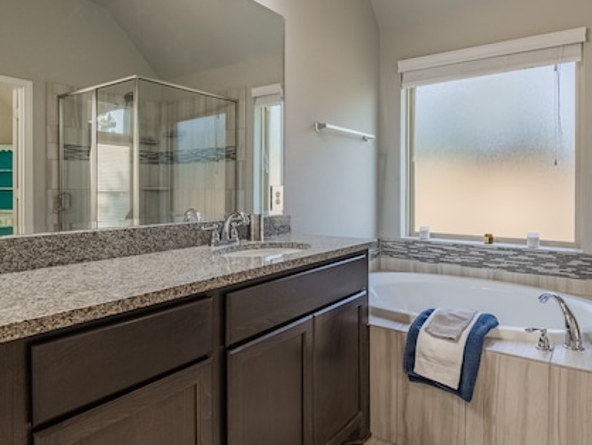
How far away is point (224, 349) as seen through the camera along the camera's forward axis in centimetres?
119

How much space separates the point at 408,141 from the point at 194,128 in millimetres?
1764

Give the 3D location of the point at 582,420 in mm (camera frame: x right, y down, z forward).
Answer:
(1018, 698, 1480)

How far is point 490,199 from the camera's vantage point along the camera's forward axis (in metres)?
2.75

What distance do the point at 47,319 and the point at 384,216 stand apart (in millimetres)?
2594

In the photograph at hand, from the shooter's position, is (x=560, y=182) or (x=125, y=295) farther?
(x=560, y=182)

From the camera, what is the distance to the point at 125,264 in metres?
1.36

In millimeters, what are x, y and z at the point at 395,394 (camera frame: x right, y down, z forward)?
(451, 767, 1914)

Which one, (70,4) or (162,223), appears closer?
(70,4)

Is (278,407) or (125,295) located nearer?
(125,295)

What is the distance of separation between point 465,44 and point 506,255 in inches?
55.2

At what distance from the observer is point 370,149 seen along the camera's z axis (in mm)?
3009

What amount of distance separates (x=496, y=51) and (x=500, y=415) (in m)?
2.09

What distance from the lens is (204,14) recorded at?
1.84m

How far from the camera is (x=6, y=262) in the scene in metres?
1.21

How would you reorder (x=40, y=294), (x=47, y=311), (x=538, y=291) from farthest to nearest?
(x=538, y=291) > (x=40, y=294) > (x=47, y=311)

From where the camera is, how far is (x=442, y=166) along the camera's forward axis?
2.93m

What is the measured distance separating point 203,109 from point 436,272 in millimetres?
1892

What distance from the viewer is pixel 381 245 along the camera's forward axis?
3.13 m

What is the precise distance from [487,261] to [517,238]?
9.5 inches

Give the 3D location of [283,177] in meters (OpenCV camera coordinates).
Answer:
(-0.06, -0.24, 2.23)

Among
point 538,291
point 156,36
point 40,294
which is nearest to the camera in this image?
point 40,294

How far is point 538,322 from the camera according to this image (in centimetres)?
235
